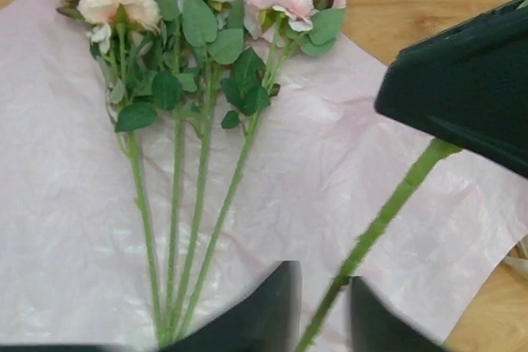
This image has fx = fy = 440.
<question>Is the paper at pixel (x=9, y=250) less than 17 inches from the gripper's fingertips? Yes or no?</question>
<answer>yes</answer>
